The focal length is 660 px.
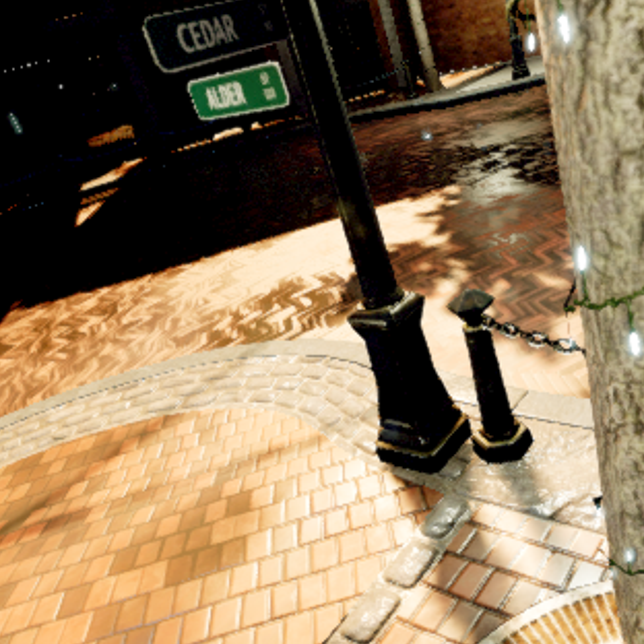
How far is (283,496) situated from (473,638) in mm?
1414

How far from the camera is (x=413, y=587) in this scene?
104 inches

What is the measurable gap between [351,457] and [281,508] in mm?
482

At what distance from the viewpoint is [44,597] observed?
11.2 ft

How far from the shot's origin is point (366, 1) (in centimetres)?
1861

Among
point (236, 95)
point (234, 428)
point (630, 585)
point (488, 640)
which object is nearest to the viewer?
point (630, 585)

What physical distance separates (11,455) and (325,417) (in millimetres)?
2483

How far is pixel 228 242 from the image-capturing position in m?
9.26

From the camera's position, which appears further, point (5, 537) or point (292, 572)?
point (5, 537)

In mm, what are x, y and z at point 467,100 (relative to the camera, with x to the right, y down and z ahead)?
(3231, -4804, 14213)

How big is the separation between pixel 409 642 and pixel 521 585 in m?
0.48

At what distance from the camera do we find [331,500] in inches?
132

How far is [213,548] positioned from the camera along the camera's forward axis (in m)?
3.32

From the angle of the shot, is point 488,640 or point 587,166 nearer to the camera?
point 587,166

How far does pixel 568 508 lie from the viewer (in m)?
2.70

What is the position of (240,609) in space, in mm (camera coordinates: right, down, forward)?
(-330, 1242, 2887)

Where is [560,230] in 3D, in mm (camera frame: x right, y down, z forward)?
(2268, -860, 5992)

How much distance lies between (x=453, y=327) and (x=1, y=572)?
3.17 metres

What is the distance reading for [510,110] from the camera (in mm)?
12128

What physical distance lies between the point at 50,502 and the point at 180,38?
3200mm

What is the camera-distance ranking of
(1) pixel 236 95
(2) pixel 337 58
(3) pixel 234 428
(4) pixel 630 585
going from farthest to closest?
(2) pixel 337 58 → (3) pixel 234 428 → (1) pixel 236 95 → (4) pixel 630 585

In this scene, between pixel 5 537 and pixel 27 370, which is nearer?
pixel 5 537

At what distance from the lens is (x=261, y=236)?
905 cm
